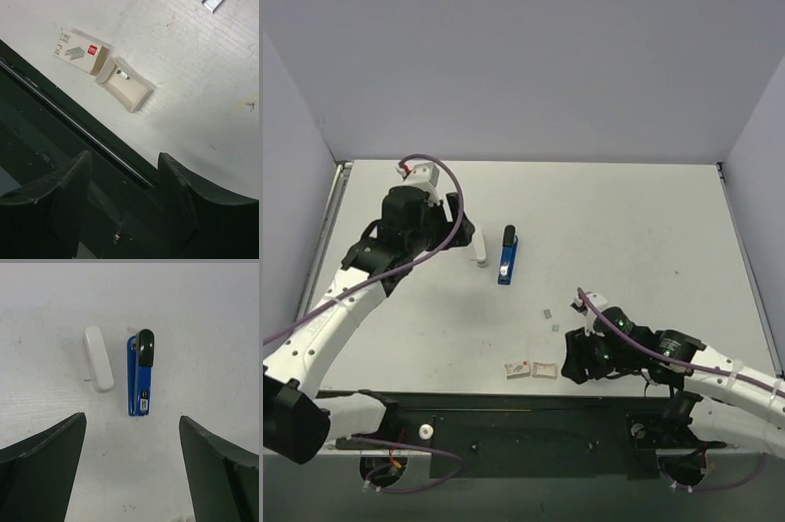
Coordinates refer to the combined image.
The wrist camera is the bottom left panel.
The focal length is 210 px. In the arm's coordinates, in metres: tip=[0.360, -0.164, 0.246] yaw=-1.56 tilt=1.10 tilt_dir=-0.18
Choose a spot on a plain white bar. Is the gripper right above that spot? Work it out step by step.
Plain white bar: at (98, 365)
Spot straight below the gripper: (91, 427)
Offset right in the image ≈ 0.000 m
Offset up in the image ≈ 0.095 m
Image right, in the arm's axes = (cos(yaw), sin(yaw)) = (cos(-1.56), sin(-1.56)) = (0.011, -1.000)
Image up, in the arm's axes = (-sin(yaw), cos(yaw)) = (1.000, 0.011)
Move = offset right * image right + offset up * image up = 0.000 * (0.011, -1.000) + 0.095 * (1.000, 0.011) = (0.095, 0.001) m
Target = tip + move = (0.360, -0.164) + (0.095, 0.001) = (0.455, -0.163) m
Length of the move = sqrt(0.095^2 + 0.001^2) = 0.095 m
Lined up (within 0.02 m)? 0.095 >= 0.02, so no
